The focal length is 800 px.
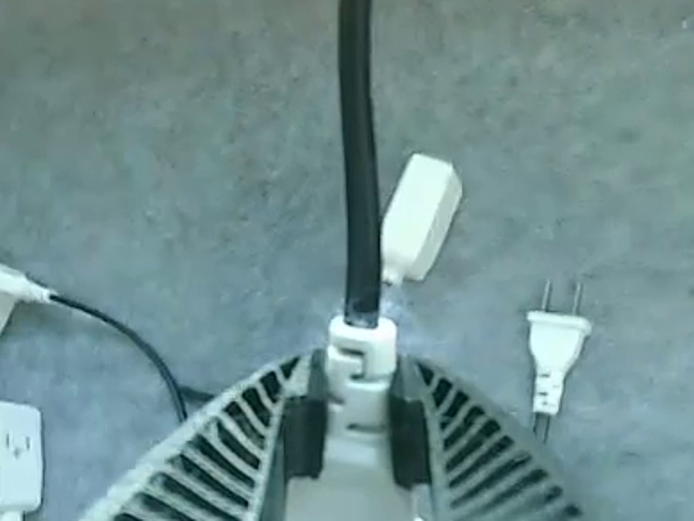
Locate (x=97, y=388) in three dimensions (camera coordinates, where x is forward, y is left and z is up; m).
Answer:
(0.394, 0.117, -0.059)

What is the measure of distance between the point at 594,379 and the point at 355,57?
224 mm

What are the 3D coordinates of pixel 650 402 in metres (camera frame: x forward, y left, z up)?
(0.293, -0.112, -0.052)

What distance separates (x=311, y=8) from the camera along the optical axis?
43.5cm

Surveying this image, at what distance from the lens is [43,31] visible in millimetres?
514

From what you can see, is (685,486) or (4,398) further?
(4,398)

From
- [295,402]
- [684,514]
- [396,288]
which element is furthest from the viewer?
[396,288]

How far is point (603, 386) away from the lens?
302 mm

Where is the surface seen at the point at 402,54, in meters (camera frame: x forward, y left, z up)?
(0.399, -0.028, 0.104)

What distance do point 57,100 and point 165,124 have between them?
0.272ft

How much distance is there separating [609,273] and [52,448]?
0.867 ft

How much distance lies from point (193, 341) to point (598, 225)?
0.191 metres

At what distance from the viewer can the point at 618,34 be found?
35.6 centimetres

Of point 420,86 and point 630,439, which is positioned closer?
point 630,439

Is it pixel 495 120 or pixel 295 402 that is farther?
pixel 495 120

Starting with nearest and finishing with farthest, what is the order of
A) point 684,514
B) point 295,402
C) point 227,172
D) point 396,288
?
point 295,402
point 684,514
point 396,288
point 227,172

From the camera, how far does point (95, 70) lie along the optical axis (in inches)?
18.92

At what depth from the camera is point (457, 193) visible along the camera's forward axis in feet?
1.148

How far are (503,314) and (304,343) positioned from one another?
0.090m

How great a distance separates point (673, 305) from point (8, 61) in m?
0.421

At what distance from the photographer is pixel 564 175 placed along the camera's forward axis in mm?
340

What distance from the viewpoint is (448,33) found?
393 mm

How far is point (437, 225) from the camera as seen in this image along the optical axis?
340 millimetres
